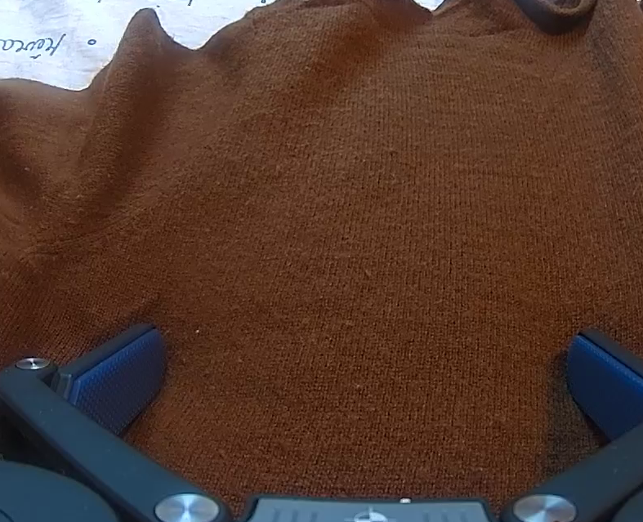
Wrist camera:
<question>If you measured from the camera, how much farther would point (73, 307) be than point (114, 518)?
A. 11.2 cm
B. 16.4 cm
C. 7.6 cm
D. 24.0 cm</question>
<answer>C</answer>
<question>If you measured from the camera, how much farther would point (498, 312) be than point (375, 459)?</question>
<answer>2.2 cm</answer>
<question>If you measured from the camera, how much farther would point (288, 195) be than point (583, 421)?
A. 8.0 cm
B. 4.6 cm</question>
<answer>B</answer>
<question>depth from camera for point (365, 357)
A. 13.3 cm
B. 65.8 cm
C. 22.6 cm
D. 38.6 cm</question>
<answer>A</answer>
<question>Taking depth into account, what's the distance between point (114, 518) and point (365, 357)?
A. 7.9 cm
B. 4.3 cm</question>
<answer>A</answer>
<question>Point (288, 195) to point (73, 307), how far?
A. 3.8 cm
B. 6.5 cm</question>
<answer>B</answer>
<question>What's the as-the-crow-flies distance from point (583, 421) to point (375, 459)?
A. 4.5 cm
B. 8.3 cm</question>
<answer>A</answer>
